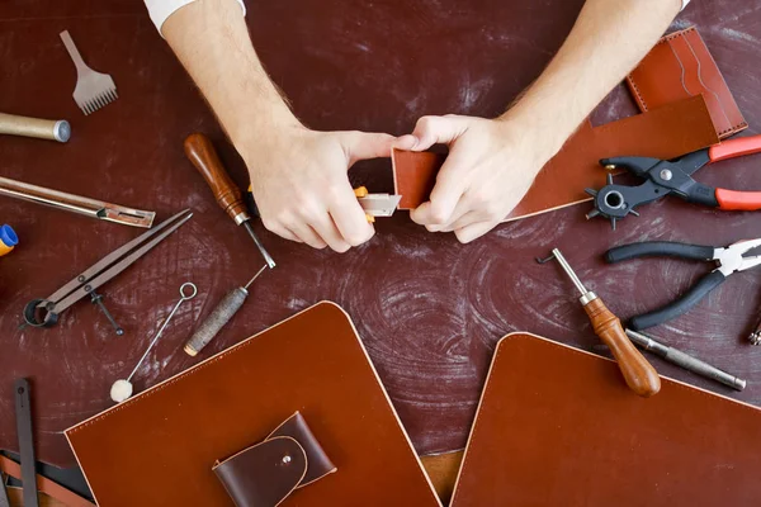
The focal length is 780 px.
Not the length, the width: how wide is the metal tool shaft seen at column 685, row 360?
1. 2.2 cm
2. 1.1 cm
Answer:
2.
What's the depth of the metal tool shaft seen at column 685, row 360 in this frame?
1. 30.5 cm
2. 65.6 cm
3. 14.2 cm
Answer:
2.
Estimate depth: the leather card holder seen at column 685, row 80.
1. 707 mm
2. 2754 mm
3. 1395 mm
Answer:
1.
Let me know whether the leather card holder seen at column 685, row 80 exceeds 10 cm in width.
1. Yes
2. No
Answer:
2.
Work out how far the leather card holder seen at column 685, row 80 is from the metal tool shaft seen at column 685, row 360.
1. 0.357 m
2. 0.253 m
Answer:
2.
